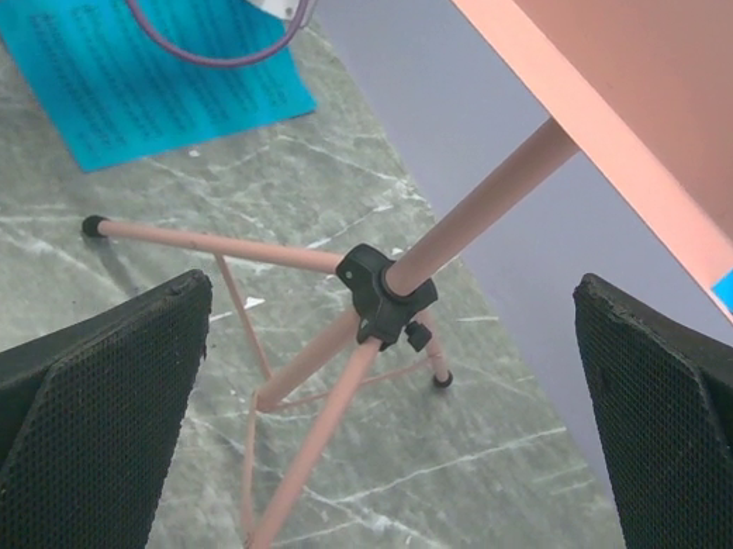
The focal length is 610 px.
distance camera the stand located at (390, 285)
In millimetres, please.
~349 mm

